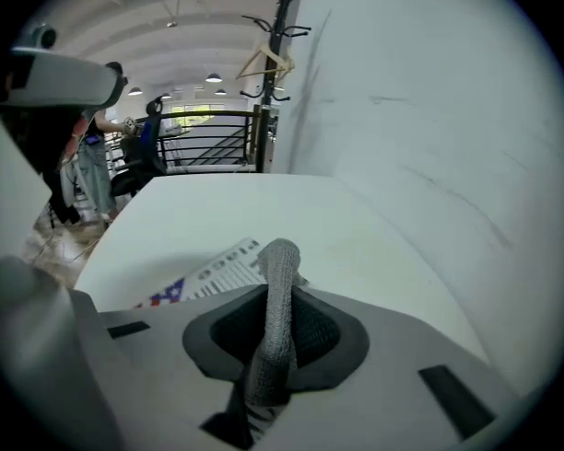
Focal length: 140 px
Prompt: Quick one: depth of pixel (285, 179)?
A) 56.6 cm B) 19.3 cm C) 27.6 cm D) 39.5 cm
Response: D)

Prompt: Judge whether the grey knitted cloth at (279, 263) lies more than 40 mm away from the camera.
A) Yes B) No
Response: A)

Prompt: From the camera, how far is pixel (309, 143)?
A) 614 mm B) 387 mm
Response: A)

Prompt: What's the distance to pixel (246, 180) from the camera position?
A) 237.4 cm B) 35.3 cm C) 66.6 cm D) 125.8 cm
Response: B)

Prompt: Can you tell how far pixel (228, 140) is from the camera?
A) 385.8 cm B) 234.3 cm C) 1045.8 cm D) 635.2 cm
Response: B)

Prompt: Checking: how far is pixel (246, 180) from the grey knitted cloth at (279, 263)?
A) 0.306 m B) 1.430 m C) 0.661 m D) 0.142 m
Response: A)

